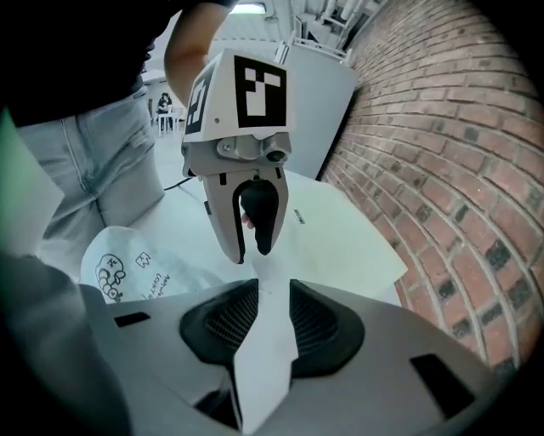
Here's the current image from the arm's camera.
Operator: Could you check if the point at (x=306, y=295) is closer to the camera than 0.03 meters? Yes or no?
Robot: no
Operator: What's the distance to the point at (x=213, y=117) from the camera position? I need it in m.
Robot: 0.06 meters
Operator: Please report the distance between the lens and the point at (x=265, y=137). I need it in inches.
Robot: 4 inches
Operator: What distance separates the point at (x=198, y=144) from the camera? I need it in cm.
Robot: 8 centimeters
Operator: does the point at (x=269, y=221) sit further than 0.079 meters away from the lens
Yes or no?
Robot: yes
